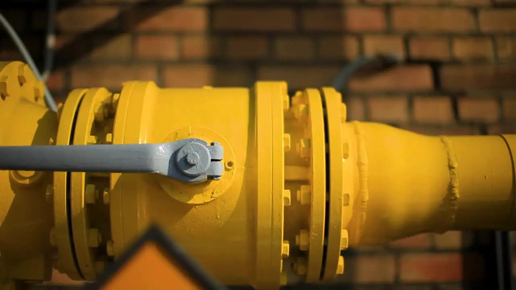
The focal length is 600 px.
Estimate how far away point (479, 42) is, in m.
1.773
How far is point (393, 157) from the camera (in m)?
1.031
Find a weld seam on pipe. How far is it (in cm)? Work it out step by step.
Pixel: (361, 175)
Endpoints: (358, 122), (360, 239)
Size in pixels = sqrt((360 - 358)^2 + (239 - 122)^2) = 117 px
True size: about 19.9 cm
Depth = focal length * true size / size in pixels = 600 * 19.9 / 117 = 102.1 cm
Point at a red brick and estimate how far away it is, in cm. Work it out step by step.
Pixel: (203, 75)
Endpoints: (163, 75), (250, 78)
Size in pixels = sqrt((250 - 163)^2 + (78 - 75)^2) = 87 px
True size: about 25.0 cm
Depth = focal length * true size / size in pixels = 600 * 25.0 / 87 = 172.4 cm
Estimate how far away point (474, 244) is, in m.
1.686
